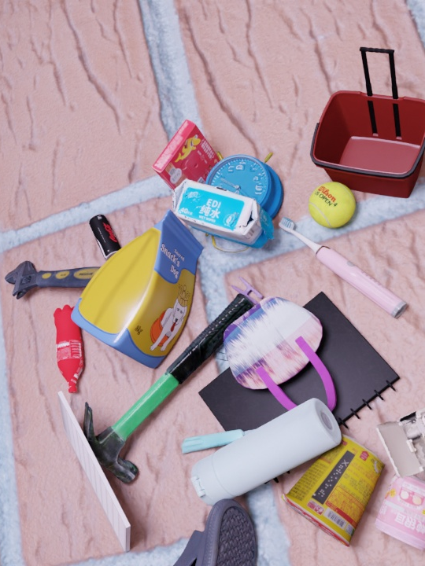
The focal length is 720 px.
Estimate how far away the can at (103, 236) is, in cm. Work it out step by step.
Opposite edges: (95, 215), (113, 253)
Real size across the view ≈ 7.0 cm
Size in pixels = √((113 - 95)² + (253 - 215)²) = 42 px
Distance = focal length · real size / size in pixels = 720 · 7.0 / 42 = 120.0 cm
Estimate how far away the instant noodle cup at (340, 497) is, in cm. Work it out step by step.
Opposite edges: (365, 447), (312, 523)
Real size across the view ≈ 11.7 cm
Size in pixels = √((365 - 312)² + (523 - 447)²) = 93 px
Distance = focal length · real size / size in pixels = 720 · 11.7 / 93 = 90.6 cm
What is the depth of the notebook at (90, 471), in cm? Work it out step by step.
Opposite edges: (58, 399), (129, 544)
Real size across the view ≈ 22.9 cm
Size in pixels = √((129 - 58)² + (544 - 399)²) = 161 px
Distance = focal length · real size / size in pixels = 720 · 22.9 / 161 = 102.4 cm
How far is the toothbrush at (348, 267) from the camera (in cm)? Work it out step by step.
Opposite edges: (280, 220), (402, 312)
Real size across the view ≈ 21.6 cm
Size in pixels = √((402 - 280)² + (312 - 220)²) = 153 px
Distance = focal length · real size / size in pixels = 720 · 21.6 / 153 = 101.6 cm
